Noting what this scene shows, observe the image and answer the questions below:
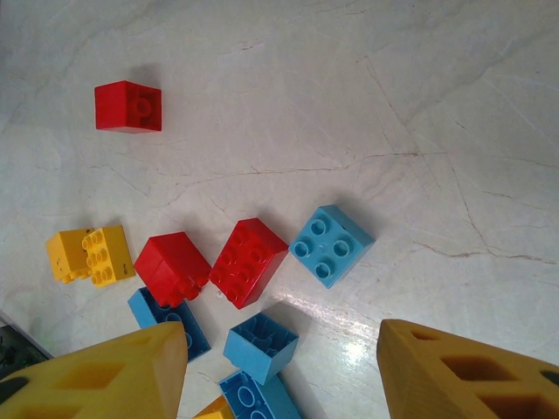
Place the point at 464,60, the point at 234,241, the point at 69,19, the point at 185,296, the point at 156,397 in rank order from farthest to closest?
the point at 69,19 → the point at 185,296 → the point at 234,241 → the point at 464,60 → the point at 156,397

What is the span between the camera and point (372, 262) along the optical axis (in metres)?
0.187

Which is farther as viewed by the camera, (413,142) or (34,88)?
(34,88)

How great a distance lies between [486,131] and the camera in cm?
15.4

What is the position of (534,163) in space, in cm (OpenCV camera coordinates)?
(11.1, -2.0, 14.6)

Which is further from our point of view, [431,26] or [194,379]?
[194,379]

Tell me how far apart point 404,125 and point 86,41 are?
30.2cm

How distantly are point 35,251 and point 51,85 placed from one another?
192 mm

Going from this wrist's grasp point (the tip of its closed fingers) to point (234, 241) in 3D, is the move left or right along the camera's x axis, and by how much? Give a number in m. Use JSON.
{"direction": "left", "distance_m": 0.026}

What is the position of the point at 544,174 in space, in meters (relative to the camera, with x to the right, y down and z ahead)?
(0.114, -0.015, 0.144)

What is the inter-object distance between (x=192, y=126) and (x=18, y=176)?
295 mm

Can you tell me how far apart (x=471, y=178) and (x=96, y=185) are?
0.308 m

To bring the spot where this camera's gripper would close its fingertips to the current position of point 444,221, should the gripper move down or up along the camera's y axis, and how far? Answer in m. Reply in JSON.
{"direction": "up", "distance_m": 0.030}

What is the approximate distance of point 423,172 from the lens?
17.0cm

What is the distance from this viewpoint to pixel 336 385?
0.668 ft

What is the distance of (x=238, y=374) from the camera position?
218 millimetres

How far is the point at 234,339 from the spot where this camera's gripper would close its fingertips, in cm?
12.0

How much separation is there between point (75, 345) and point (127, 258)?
0.495 ft

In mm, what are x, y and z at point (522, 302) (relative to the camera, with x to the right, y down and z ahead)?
(110, 41, 151)

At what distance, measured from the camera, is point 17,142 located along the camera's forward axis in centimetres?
40.3

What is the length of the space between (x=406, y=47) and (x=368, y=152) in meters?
0.054

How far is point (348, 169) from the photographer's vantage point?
190 mm

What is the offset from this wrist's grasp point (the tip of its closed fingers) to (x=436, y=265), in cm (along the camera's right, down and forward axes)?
(7.8, -0.8, 7.7)

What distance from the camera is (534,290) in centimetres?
14.9

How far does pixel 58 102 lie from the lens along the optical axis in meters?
0.348

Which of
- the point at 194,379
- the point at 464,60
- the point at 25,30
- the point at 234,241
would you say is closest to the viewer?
the point at 464,60

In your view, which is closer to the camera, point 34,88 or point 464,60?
point 464,60
